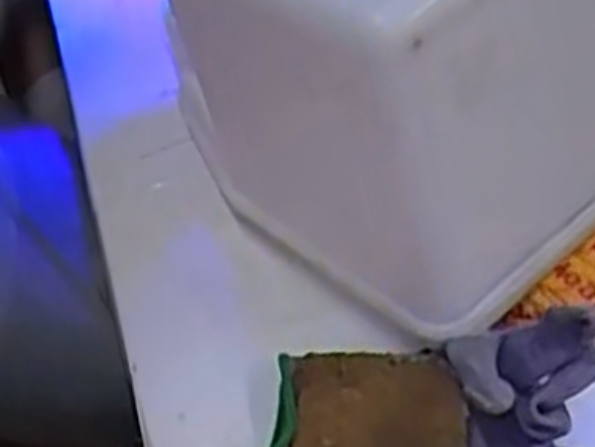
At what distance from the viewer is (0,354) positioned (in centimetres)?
66.9

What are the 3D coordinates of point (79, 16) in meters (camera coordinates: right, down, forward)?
(-0.145, -0.138, 0.737)

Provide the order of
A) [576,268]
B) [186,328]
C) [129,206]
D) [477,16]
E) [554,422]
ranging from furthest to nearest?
[129,206], [186,328], [576,268], [554,422], [477,16]

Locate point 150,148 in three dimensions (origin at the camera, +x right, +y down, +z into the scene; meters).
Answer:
(-0.080, -0.041, 0.606)

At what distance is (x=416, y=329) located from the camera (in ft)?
1.522

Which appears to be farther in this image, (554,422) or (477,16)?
(554,422)

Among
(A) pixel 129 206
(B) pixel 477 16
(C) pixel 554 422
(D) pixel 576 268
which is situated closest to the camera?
(B) pixel 477 16

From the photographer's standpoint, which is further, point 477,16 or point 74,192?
point 74,192

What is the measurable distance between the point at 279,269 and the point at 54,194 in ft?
0.856

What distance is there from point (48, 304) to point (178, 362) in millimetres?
153

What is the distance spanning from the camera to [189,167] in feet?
1.927

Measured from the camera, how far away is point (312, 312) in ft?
1.633

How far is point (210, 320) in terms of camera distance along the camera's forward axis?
1.719ft

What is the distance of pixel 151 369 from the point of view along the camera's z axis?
514mm

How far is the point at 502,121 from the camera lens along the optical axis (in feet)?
1.374

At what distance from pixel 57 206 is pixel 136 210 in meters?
0.153

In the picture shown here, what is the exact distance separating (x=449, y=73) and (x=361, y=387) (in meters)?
0.141

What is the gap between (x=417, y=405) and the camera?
446mm

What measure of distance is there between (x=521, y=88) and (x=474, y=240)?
0.067m

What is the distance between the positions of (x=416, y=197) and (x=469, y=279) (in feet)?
0.155

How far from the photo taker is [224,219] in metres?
0.545

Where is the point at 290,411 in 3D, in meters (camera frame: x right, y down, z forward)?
(-0.003, 0.079, 0.466)

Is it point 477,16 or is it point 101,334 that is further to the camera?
point 101,334
